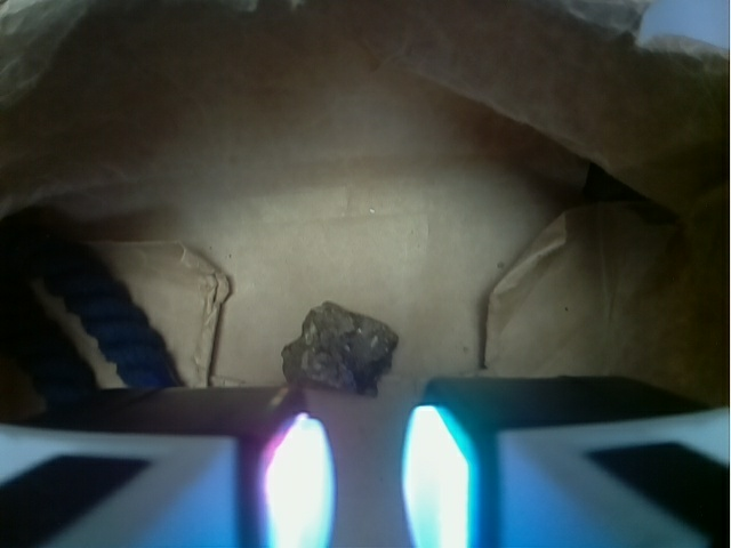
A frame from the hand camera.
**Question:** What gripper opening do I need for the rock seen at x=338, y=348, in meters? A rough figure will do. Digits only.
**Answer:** 0.04

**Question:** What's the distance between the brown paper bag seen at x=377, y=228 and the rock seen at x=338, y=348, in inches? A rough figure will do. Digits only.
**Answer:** 2

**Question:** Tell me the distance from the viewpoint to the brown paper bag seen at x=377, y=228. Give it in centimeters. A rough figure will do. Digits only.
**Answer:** 14

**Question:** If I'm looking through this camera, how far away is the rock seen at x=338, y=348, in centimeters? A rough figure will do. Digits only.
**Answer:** 14

